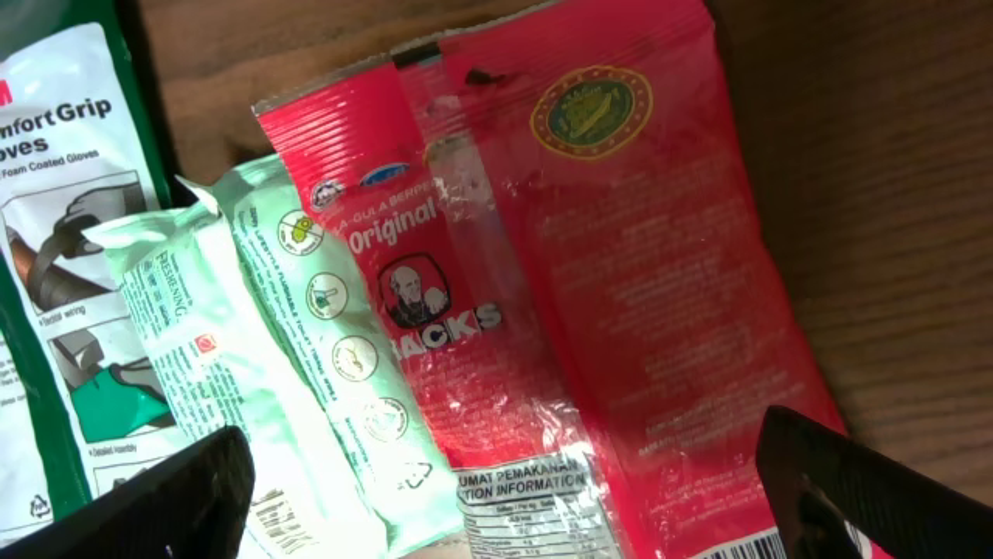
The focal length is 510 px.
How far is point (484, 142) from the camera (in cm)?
11.9
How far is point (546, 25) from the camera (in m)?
0.118
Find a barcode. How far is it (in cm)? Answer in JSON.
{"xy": [273, 513], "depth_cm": 14.7}
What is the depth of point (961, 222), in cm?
12.1
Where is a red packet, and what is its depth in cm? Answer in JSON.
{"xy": [512, 157], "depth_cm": 11.8}
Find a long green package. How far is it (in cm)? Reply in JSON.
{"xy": [233, 385], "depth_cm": 14.5}
